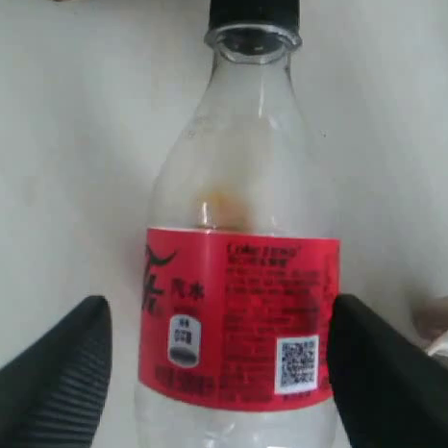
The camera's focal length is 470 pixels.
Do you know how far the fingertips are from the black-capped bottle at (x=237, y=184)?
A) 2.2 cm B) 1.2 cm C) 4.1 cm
C) 4.1 cm
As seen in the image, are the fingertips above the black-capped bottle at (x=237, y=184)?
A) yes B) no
B) no
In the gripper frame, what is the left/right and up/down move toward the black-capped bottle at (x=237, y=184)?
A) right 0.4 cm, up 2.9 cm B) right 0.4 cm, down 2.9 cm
A) right 0.4 cm, up 2.9 cm
